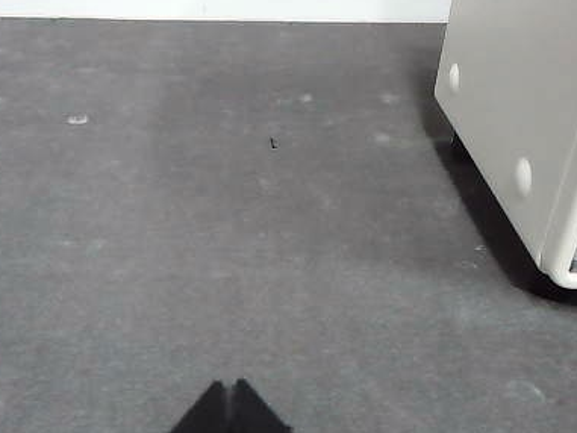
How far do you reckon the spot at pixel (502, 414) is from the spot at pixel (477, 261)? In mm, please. ~105 mm
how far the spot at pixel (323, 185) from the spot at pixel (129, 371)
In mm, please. It's about 190 mm.
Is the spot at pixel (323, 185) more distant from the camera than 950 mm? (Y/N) N.
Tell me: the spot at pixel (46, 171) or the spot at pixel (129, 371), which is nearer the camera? The spot at pixel (129, 371) is in front.
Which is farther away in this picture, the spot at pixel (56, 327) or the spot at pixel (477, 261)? That would be the spot at pixel (477, 261).
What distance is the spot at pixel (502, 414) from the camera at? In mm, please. The depth is 277 mm.
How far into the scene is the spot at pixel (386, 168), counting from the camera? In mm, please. It's about 452 mm away.
